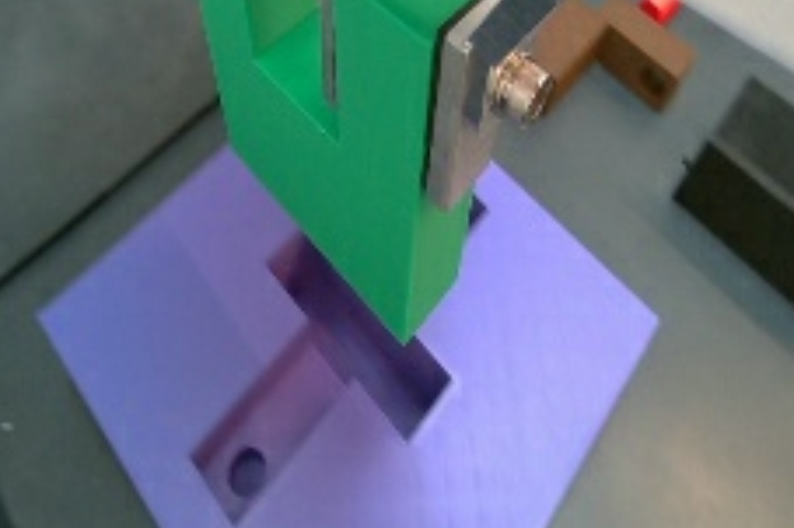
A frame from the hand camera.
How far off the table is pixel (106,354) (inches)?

2.1

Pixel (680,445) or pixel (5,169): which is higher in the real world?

pixel (5,169)

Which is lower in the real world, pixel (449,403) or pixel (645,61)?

pixel (645,61)

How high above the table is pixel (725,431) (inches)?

0.0

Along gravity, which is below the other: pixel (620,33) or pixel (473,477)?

pixel (620,33)

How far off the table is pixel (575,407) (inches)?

2.1

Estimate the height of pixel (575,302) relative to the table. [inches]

2.1

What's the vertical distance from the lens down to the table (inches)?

12.1

